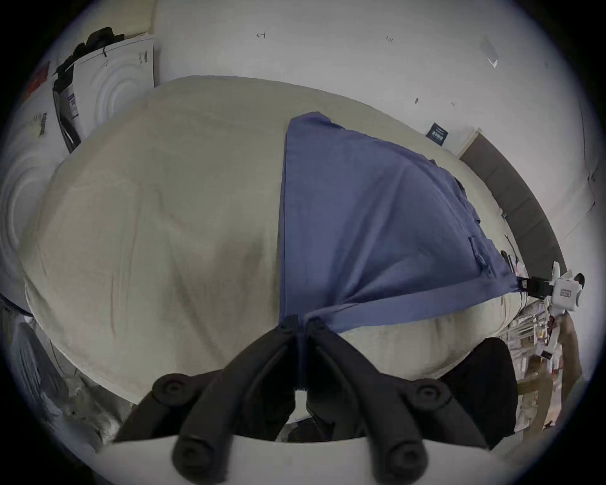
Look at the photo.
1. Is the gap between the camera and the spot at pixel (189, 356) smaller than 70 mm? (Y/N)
N
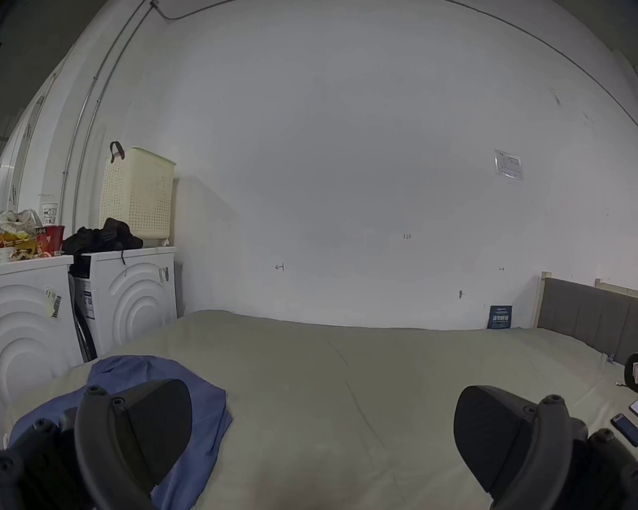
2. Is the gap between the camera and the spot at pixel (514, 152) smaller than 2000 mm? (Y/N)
Y
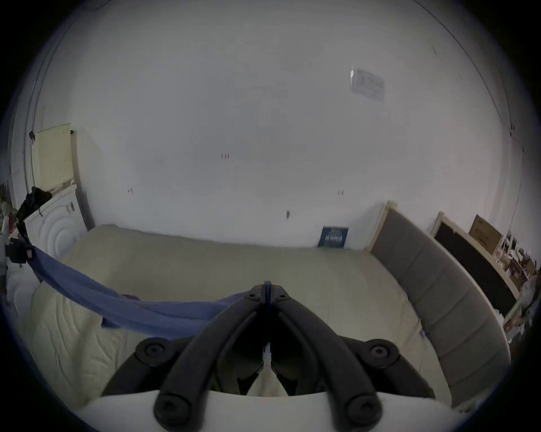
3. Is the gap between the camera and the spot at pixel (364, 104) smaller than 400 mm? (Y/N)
N
